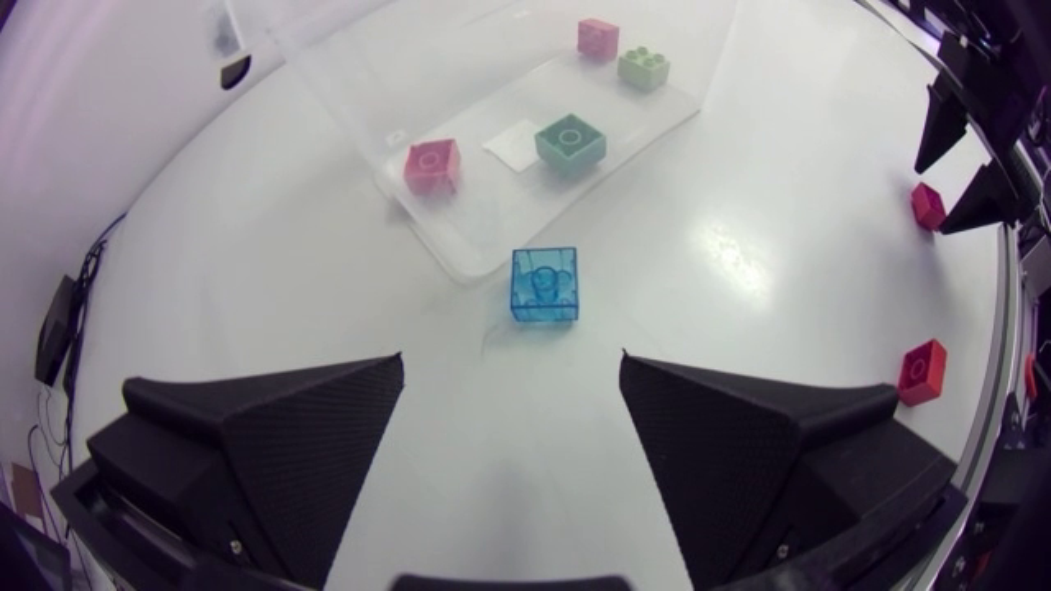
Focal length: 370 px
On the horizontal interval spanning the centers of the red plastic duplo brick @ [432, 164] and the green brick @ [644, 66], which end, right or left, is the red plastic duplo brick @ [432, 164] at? left
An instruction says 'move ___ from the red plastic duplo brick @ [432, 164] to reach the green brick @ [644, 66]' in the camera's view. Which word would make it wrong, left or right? left
